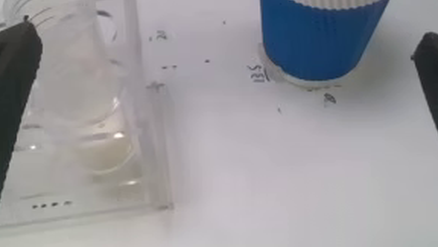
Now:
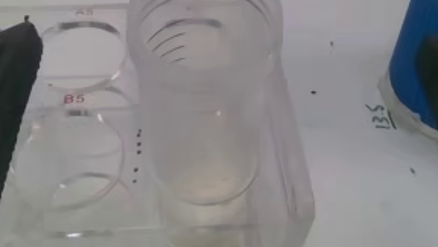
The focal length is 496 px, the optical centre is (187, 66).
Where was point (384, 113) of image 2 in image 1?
[261, 70]
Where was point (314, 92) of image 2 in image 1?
[207, 60]
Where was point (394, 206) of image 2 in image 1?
[261, 135]
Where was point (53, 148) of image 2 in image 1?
out of view
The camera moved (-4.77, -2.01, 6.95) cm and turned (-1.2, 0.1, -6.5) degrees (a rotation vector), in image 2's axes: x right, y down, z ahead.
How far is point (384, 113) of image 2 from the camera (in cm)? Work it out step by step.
Same point in image 1: (261, 70)
Lens distortion: small
Corrected for the turn = (261, 70) rotated by (1.2, -0.1, 6.5) degrees = (260, 68)
Shift in x = 260 - 384 = -124 px
Pixels from centre = 260 - 187 = 73 px
Depth = (focal length * move right - pixels from centre * move ahead) / shift = (496 * (-4.77) - 73 * 6.95) / (-124) = (-2365.92 - 507.35) / (-124) = -2873.27 / (-124) = 23.2 cm
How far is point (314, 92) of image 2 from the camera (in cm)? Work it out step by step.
Same point in image 1: (207, 60)
Lens distortion: small
Corrected for the turn = (207, 60) rotated by (1.2, -0.1, 6.5) degrees = (207, 52)
Shift in x = 207 - 314 = -107 px
Pixels from centre = 207 - 187 = 20 px
Depth = (focal length * move right - pixels from centre * move ahead) / shift = (496 * (-4.77) - 20 * 6.95) / (-107) = (-2365.92 - 139) / (-107) = -2504.92 / (-107) = 23.4 cm
